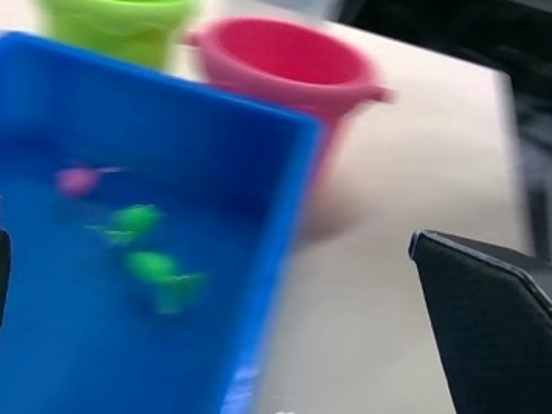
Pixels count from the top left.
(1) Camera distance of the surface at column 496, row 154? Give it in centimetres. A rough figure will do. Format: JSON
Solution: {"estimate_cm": 58}
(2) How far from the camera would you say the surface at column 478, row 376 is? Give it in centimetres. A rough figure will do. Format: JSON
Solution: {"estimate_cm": 9}
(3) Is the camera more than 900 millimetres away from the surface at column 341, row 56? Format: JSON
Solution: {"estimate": false}
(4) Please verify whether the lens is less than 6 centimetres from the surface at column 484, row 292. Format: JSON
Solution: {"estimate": false}
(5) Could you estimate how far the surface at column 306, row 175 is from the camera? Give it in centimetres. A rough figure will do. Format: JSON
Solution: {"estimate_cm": 30}
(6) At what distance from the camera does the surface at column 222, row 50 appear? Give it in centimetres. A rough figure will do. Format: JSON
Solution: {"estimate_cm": 38}
